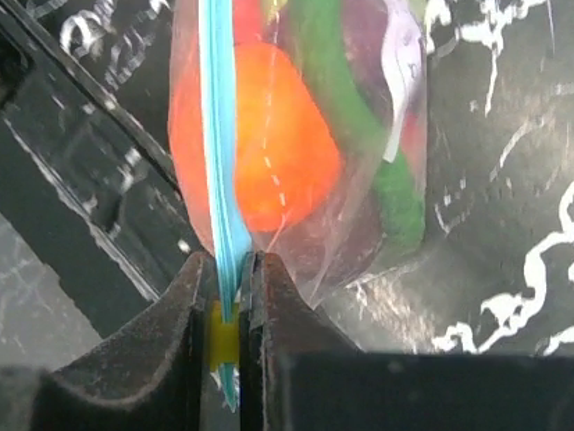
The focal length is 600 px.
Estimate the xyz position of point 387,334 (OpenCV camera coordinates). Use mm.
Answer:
(61, 73, 377)

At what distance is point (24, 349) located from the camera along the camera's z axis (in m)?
0.46

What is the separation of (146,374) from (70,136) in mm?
409

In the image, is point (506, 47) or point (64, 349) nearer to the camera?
point (506, 47)

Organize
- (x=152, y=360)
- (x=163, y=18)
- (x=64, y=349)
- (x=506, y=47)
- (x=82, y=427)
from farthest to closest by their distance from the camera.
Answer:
(x=64, y=349) → (x=163, y=18) → (x=506, y=47) → (x=152, y=360) → (x=82, y=427)

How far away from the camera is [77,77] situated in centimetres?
44.5

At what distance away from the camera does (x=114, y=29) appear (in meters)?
0.43

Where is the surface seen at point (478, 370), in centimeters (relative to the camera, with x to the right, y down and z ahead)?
(1.1, 0.9, 3.5)

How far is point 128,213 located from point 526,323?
272 millimetres

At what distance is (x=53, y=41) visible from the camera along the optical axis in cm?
45.3

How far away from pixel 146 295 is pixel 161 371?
1.195 ft

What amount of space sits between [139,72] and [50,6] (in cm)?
9.8

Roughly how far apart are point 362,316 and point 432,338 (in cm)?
4.4

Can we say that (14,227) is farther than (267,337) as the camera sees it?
Yes

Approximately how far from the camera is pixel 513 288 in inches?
13.97

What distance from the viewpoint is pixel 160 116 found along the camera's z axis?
16.67 inches

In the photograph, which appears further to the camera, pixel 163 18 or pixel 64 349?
pixel 64 349

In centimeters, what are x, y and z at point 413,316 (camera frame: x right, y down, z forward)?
(7.7, 6.1, 37.2)

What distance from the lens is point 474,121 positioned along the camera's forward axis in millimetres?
359

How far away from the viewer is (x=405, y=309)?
14.71 inches

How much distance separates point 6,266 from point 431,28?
360mm

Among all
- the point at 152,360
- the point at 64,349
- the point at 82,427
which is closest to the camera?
the point at 82,427

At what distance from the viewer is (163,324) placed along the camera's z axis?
97mm
